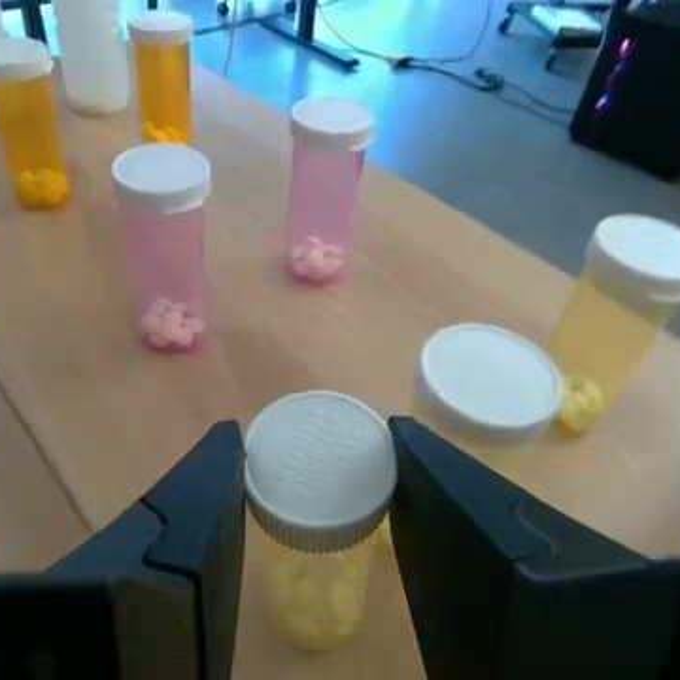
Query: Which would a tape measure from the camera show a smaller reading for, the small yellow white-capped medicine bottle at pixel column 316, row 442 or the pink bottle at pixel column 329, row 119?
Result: the small yellow white-capped medicine bottle
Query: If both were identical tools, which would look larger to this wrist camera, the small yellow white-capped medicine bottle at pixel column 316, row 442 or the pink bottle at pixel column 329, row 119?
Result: the small yellow white-capped medicine bottle
